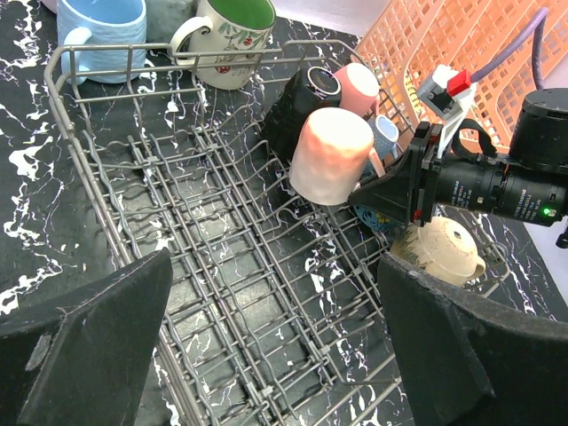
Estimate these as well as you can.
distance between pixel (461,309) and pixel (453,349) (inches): 0.4
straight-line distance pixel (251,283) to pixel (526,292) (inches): 20.6
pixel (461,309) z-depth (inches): 3.3
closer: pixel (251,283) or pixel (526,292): pixel (251,283)
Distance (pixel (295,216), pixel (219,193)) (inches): 4.3
